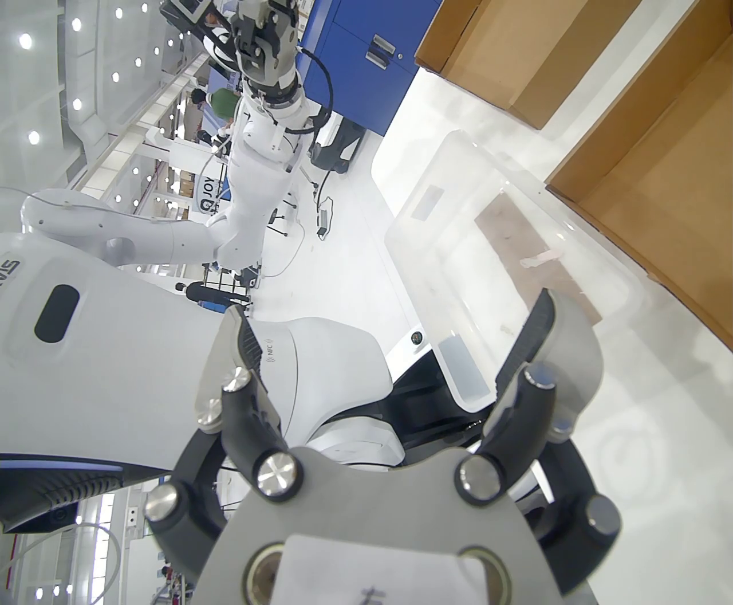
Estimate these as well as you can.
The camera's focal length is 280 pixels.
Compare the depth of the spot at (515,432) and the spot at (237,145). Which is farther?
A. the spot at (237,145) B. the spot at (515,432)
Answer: A
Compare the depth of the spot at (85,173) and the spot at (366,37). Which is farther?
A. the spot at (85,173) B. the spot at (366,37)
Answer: A
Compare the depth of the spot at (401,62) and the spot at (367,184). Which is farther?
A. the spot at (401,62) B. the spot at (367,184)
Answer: B
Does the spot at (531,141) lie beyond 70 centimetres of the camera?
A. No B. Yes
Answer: A
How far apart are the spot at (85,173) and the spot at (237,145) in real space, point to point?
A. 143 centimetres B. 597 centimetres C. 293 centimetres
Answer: B
